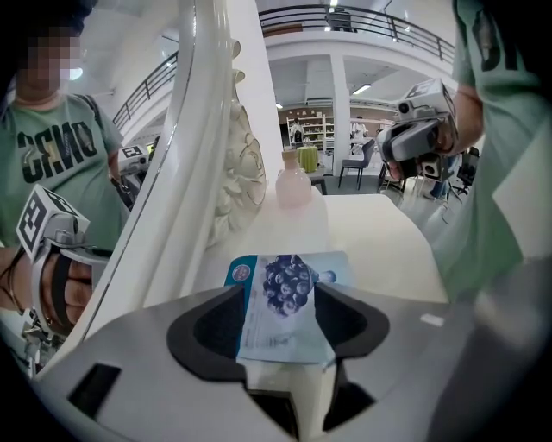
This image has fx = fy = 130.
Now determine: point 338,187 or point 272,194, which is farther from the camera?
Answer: point 338,187
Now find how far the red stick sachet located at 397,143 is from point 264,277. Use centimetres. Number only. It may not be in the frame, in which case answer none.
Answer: none
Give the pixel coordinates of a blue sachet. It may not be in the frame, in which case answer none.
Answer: 285,310
